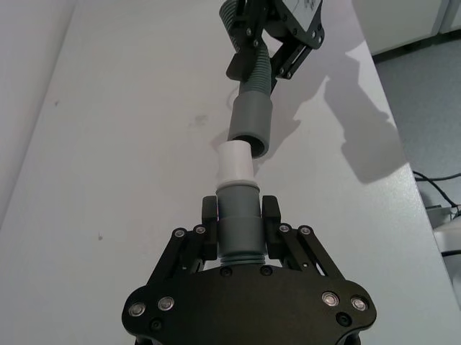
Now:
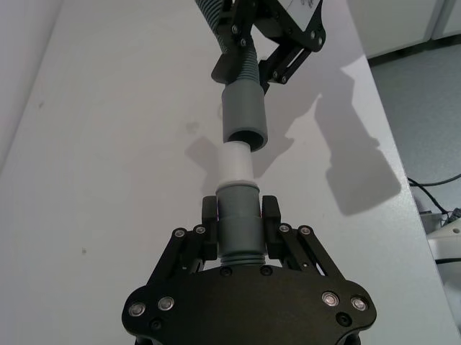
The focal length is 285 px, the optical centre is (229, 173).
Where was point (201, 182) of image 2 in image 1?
[210, 170]
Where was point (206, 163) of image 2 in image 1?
[215, 153]
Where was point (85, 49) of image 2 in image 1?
[97, 49]
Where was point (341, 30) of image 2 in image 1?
[343, 23]
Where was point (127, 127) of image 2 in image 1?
[139, 121]
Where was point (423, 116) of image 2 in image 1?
[431, 111]
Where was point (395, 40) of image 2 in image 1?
[402, 35]
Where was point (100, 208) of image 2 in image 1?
[115, 198]
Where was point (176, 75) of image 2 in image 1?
[184, 71]
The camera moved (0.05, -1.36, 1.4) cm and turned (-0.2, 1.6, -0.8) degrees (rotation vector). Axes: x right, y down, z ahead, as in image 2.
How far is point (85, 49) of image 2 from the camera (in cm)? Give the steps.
In image 1: (97, 49)
Lens distortion: small
With the camera's turn undone = (97, 49) rotated by (0.2, -1.6, 0.8) degrees = (89, 44)
Disparity in y = 44 - 49 = -5 px, too small to triangulate
Estimated depth ≈ 47.6 cm
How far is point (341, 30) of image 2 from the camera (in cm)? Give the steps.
In image 1: (343, 23)
Lens distortion: small
With the camera's turn undone = (343, 23) rotated by (0.2, -1.6, 0.8) degrees = (336, 25)
Disparity in x = 336 - 341 = -5 px, too small to triangulate
Estimated depth ≈ 36.0 cm
